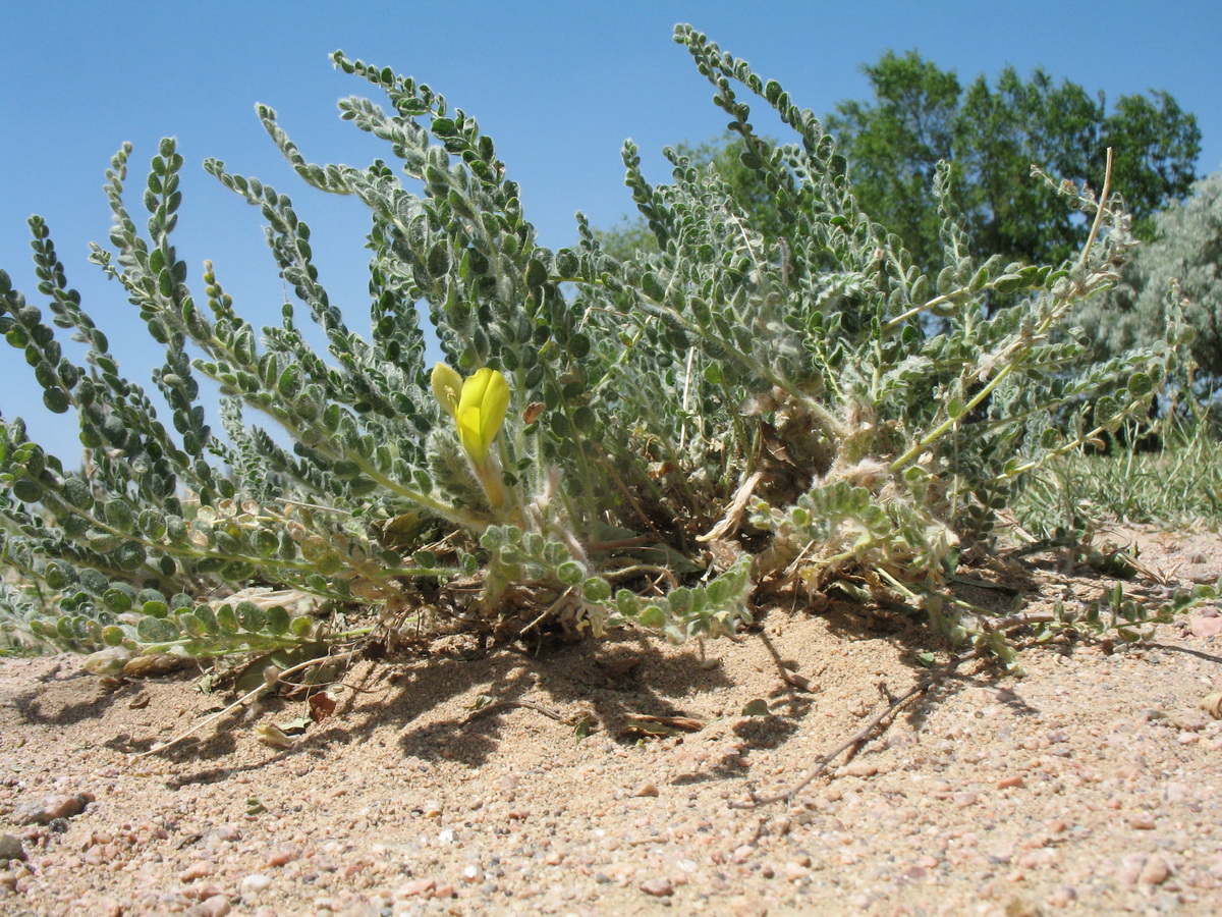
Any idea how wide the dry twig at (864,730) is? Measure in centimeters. Looks like 0.3cm.
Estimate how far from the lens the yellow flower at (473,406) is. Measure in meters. It's 0.266m away.
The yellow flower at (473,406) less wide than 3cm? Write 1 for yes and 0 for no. 1
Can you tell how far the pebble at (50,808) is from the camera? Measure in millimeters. 259mm.
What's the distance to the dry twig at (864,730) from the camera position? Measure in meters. The depth is 0.265m.
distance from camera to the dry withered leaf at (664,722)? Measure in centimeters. Estimated at 28.8cm.
